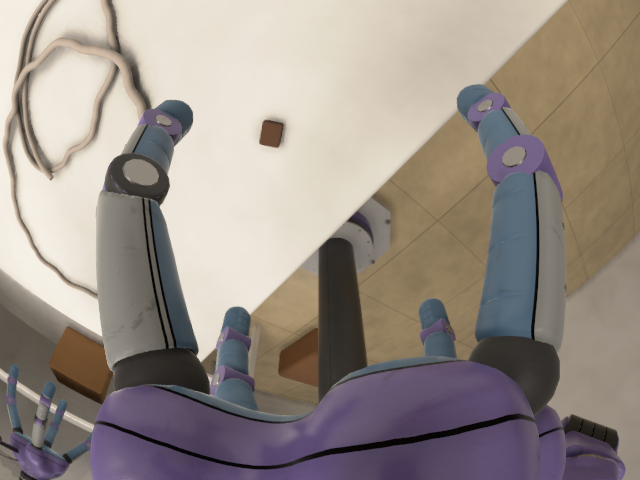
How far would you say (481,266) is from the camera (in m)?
1.481

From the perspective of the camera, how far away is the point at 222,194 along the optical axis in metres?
0.361

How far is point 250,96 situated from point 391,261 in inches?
50.16

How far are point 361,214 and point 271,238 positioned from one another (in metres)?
0.827

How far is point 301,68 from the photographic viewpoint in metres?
0.262

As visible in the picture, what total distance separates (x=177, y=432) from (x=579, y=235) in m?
2.166

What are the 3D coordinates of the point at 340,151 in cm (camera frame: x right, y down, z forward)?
(2.4, -10.4, 32.5)

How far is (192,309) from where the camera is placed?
20.79 inches

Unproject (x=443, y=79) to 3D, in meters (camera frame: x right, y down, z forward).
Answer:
(0.138, -0.179, 0.263)

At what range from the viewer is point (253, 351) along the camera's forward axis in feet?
5.397

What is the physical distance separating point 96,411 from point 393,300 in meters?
2.468

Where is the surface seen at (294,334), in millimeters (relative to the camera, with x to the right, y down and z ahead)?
(-176, 653, 1891)

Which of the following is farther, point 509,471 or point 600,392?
point 600,392

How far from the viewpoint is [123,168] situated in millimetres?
70

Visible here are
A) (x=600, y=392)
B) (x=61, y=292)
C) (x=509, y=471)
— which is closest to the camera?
(x=509, y=471)

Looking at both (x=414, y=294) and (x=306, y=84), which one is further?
(x=414, y=294)

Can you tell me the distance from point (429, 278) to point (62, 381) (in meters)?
2.323

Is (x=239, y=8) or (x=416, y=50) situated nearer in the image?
(x=239, y=8)

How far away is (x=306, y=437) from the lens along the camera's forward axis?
0.031 metres

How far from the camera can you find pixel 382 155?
0.327 m

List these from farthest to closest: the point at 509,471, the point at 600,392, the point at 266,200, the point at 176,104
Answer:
the point at 600,392, the point at 266,200, the point at 176,104, the point at 509,471

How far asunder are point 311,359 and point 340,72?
1.707 m

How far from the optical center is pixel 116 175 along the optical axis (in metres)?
0.067
